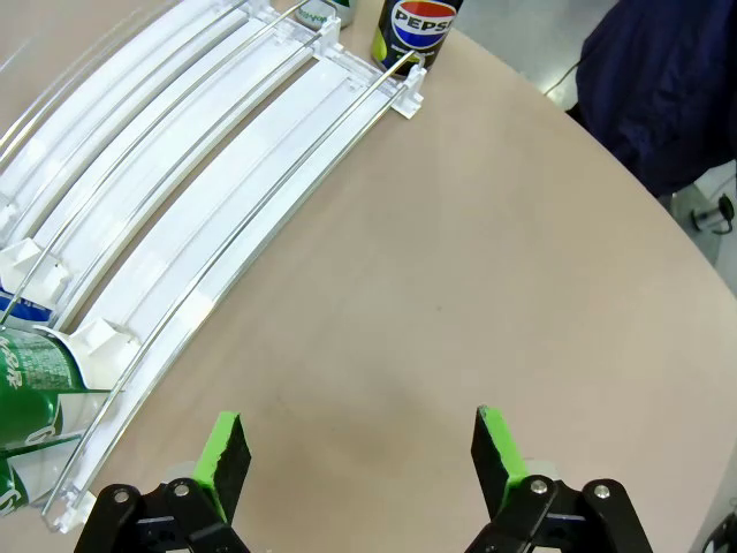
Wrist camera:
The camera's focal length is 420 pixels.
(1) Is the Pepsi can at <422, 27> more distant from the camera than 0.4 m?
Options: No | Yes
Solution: No
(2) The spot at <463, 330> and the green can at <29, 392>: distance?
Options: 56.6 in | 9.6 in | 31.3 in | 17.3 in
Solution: 9.6 in
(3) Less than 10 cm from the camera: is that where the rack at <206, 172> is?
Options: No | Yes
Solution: No
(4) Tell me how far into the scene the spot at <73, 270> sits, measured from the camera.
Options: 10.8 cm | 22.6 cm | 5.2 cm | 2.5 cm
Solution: 22.6 cm
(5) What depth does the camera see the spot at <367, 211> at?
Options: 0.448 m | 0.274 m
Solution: 0.274 m
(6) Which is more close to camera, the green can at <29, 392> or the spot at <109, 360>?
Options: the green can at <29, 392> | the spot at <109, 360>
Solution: the green can at <29, 392>
